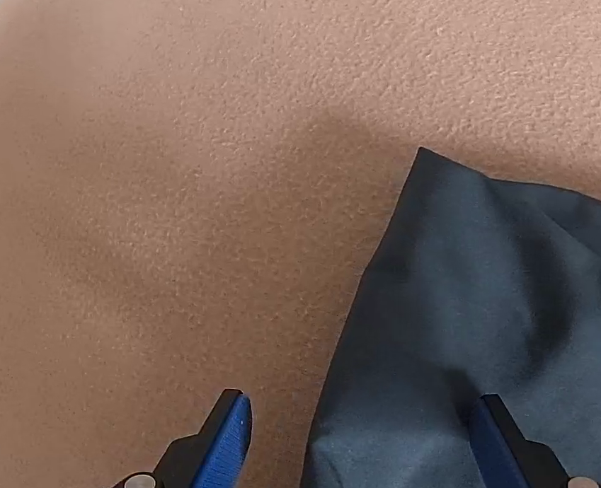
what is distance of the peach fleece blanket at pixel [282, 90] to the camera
16.7 centimetres.

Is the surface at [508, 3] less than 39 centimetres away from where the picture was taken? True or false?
True.

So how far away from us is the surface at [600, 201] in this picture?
11.6 centimetres.

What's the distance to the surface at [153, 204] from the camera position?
16.6 centimetres.

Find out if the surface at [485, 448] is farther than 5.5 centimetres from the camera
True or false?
True.

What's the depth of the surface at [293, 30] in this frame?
17.7 centimetres.

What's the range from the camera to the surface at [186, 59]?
18.6 centimetres.

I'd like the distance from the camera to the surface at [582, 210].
11.5 centimetres.

